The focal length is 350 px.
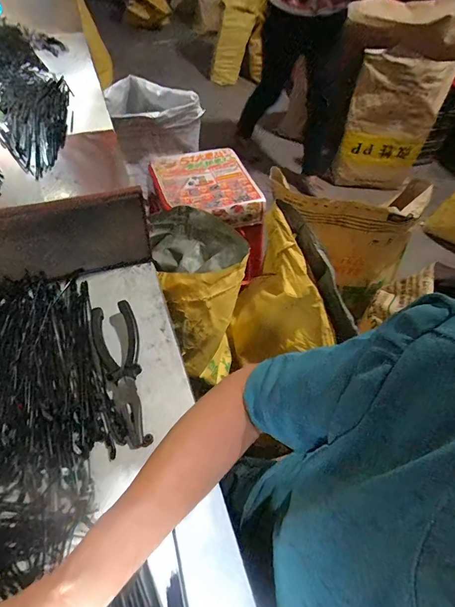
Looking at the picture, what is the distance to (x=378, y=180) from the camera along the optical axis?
1855 millimetres

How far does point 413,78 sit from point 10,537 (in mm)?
1810

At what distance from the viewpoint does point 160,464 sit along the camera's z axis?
279mm

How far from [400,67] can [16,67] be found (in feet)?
4.418

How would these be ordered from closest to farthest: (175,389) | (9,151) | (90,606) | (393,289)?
(90,606)
(175,389)
(9,151)
(393,289)

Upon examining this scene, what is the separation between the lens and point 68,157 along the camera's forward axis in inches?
25.96

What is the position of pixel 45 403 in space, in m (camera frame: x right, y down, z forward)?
(-0.199, 0.109, 0.379)

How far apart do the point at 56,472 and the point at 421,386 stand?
13.51 inches

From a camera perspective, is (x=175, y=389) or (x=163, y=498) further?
(x=175, y=389)

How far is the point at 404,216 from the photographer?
76.5 centimetres

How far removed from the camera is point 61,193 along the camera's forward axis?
59.8 cm

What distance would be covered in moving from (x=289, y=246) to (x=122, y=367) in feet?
1.532

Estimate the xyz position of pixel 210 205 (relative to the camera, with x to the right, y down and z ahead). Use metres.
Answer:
(-0.048, -0.282, 1.000)

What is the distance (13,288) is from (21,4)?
52.72 inches

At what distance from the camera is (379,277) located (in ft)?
3.165

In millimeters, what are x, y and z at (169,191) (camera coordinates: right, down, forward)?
(-173, -332, 1024)

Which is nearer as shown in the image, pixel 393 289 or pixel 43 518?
pixel 43 518

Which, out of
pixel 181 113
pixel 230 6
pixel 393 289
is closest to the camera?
pixel 393 289

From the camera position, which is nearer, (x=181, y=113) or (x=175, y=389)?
(x=175, y=389)

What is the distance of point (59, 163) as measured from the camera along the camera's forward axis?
64.7 centimetres

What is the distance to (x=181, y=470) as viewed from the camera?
0.282 m

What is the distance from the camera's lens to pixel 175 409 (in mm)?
393

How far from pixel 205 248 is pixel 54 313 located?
1.279 feet
